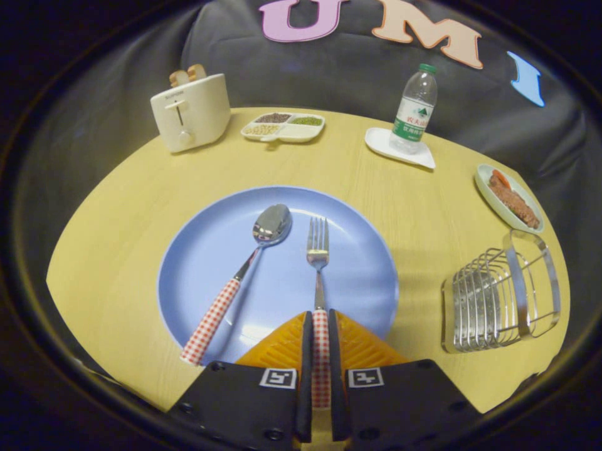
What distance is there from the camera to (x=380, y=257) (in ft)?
0.555

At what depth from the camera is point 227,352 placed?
0.430ft

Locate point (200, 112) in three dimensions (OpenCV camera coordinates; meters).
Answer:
(-0.188, -0.233, 0.283)

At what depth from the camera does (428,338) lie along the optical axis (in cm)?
13.5

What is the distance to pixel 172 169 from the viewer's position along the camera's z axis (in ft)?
1.041

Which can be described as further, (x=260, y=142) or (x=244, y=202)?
(x=260, y=142)

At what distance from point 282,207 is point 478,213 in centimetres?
29.9

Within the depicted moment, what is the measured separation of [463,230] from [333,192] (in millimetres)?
188

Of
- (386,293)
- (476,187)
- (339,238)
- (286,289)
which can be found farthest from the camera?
(476,187)

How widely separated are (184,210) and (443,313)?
0.337 meters

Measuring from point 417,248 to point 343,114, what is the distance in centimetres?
44.5

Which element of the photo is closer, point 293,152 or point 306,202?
point 306,202

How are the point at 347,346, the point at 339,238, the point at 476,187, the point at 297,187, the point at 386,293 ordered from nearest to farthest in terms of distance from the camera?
the point at 347,346, the point at 386,293, the point at 339,238, the point at 297,187, the point at 476,187

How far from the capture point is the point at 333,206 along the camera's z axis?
0.211 meters

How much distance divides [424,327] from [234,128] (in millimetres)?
528

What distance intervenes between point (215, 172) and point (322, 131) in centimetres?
22.6

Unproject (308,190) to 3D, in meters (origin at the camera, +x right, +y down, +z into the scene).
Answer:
(0.008, -0.043, 0.216)

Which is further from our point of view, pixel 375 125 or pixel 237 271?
pixel 375 125

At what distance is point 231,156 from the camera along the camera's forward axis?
0.321 meters

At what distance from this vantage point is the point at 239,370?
2.49 inches

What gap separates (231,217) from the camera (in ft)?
0.707

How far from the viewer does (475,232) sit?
21.1 centimetres

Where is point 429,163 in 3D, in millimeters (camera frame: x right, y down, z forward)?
(227, -134, 304)
